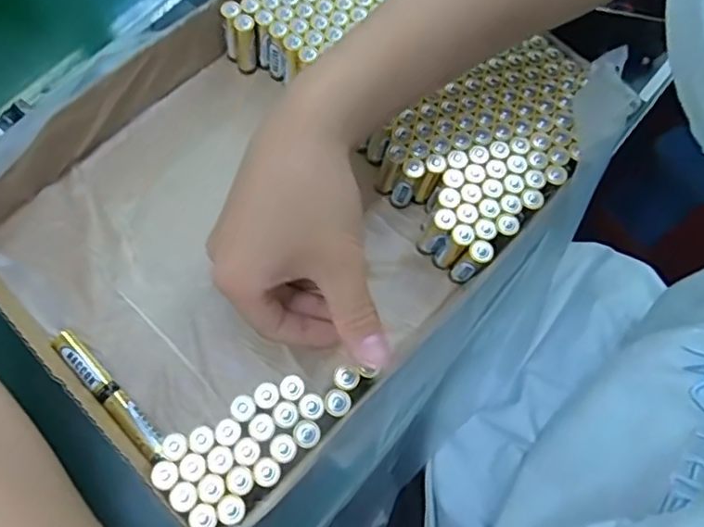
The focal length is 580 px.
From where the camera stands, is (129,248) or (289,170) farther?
(129,248)

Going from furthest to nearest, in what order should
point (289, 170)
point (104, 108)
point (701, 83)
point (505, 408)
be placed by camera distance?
point (505, 408) > point (104, 108) > point (701, 83) > point (289, 170)

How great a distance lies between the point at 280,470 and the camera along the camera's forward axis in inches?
11.57

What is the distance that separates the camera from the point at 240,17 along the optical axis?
15.14 inches

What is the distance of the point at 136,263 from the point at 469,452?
0.272 meters

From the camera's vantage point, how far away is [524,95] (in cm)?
38.8

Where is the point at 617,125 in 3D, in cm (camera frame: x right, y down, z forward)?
(16.9, -8.9, 38.7)

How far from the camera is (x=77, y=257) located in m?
0.360

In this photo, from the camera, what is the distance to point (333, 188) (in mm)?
272

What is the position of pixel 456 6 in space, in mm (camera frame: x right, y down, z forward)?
(62, -154, 348)

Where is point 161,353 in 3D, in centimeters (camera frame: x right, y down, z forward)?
(-11.9, 5.6, 35.1)

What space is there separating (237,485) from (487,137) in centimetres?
25.4

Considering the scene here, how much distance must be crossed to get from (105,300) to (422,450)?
24.8 centimetres

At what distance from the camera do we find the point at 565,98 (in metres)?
0.390

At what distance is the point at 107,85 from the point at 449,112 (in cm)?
22.2

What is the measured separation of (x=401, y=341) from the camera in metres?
0.372

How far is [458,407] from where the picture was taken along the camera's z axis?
43.5cm

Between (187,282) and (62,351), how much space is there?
8.5cm

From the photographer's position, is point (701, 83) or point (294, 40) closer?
point (701, 83)

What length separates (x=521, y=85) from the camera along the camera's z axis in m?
0.391

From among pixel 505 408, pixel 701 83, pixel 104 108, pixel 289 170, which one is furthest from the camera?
pixel 505 408

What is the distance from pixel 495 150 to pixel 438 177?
0.042 meters

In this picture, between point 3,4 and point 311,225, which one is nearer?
point 311,225
